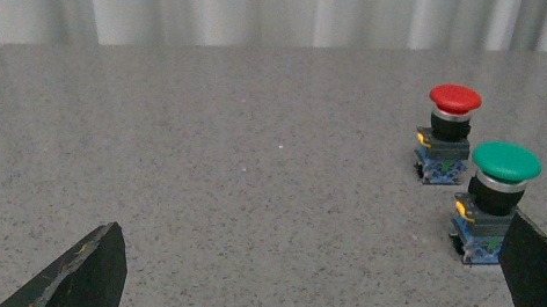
[request] Distance the end effector must still advance to draw even with the green button located at <495, 213>?
[reply] 14.6 cm or so.
[request] Do I correct left or right to get aligned with the green button located at <495, 213>?
[reply] Easy: right.
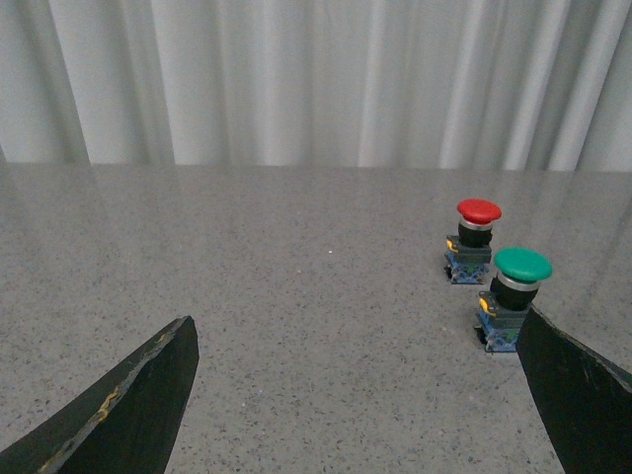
[request] Distance the end effector must still advance to draw even with the green btn located at <515, 286>?
[reply] 14.4 cm or so.
[request] Do I correct left or right to get aligned with the green btn located at <515, 286>?
[reply] Easy: right.
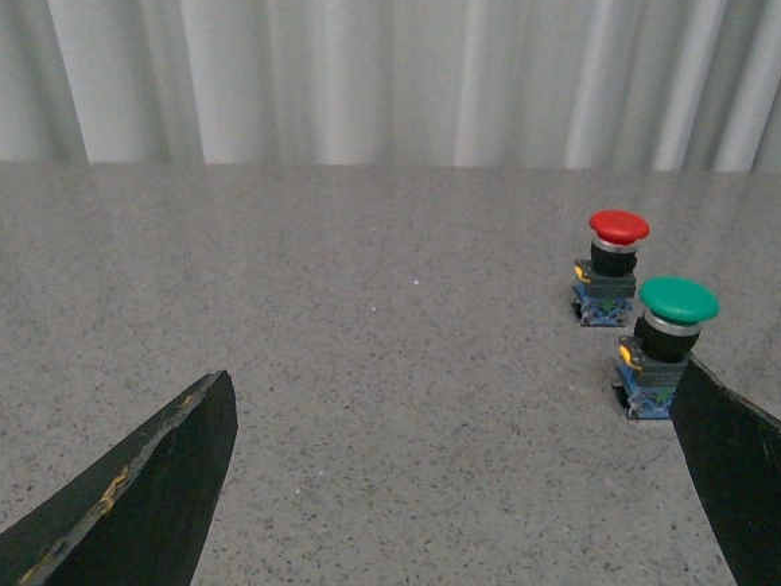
[request] Distance the end effector must still advance to draw even with the red-capped button located at <612, 267>?
[reply] 23.5 cm or so.
[request] Do I correct left or right to get aligned with the red-capped button located at <612, 267>?
[reply] Easy: right.
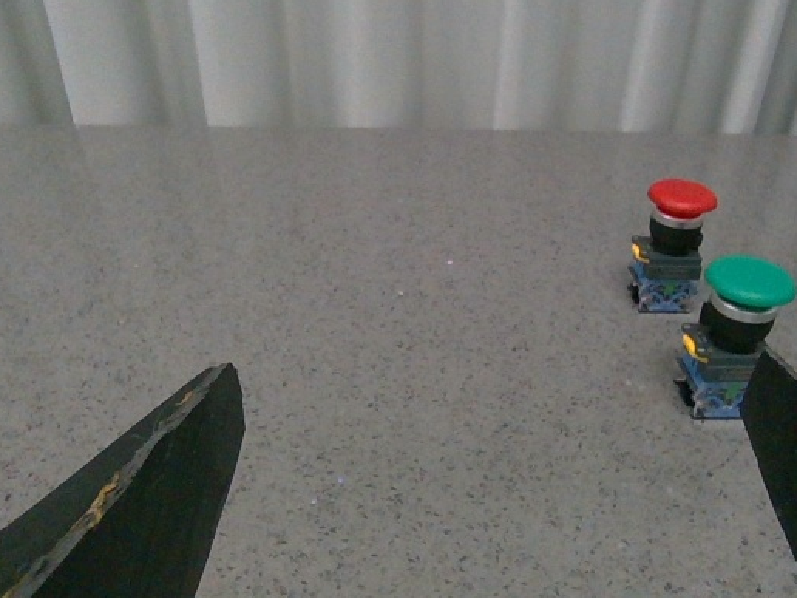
[request] Distance the end effector must still advance to draw even with the green button located at <737, 332>?
[reply] 14.4 cm or so.
[request] Do I correct left or right to get aligned with the green button located at <737, 332>?
[reply] Easy: right.
